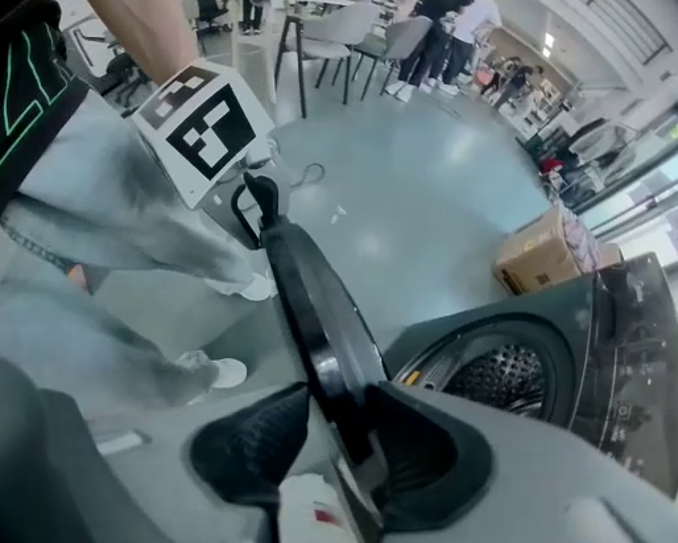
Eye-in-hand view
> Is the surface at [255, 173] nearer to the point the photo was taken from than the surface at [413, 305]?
yes
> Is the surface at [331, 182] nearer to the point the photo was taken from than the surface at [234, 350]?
no
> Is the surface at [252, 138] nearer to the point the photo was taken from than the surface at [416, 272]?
yes
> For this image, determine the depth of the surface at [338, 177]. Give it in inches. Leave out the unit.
42
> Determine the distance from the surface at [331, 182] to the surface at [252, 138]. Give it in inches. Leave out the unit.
38
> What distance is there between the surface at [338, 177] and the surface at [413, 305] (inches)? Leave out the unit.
31
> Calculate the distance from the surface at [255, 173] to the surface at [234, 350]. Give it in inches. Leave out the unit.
29
